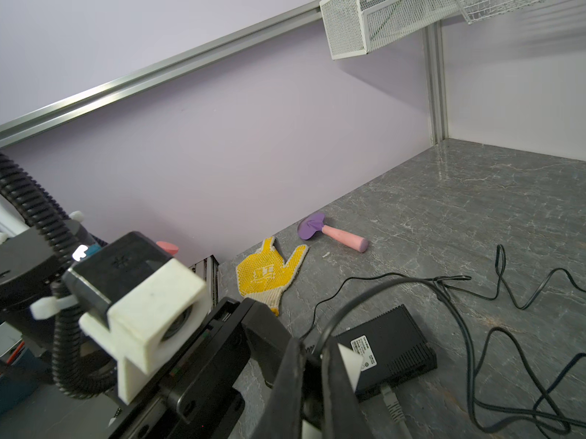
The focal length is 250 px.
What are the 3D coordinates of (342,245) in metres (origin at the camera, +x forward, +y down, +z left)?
(0.490, 0.047, -0.101)

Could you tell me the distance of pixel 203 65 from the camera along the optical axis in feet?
1.559

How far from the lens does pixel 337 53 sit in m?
0.505

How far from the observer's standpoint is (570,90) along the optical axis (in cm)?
39.7

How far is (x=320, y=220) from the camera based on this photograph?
1.756 ft

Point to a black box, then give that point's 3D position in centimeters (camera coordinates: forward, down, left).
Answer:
[392,357], at (27.1, 14.2, -11.1)

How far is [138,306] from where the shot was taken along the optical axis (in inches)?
3.95

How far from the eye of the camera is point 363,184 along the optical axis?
2.123 ft

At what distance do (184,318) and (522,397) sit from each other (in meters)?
0.304

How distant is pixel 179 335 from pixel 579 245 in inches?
18.35

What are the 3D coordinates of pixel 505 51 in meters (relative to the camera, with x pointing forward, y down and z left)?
(0.464, -0.322, -0.436)

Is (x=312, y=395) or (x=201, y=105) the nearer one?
(x=312, y=395)

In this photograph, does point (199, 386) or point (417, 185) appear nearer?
point (199, 386)

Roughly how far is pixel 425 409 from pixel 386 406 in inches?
1.49

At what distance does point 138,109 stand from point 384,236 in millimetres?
524

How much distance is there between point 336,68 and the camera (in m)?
0.572

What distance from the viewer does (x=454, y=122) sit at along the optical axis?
25.40 inches

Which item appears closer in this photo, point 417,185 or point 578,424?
point 578,424
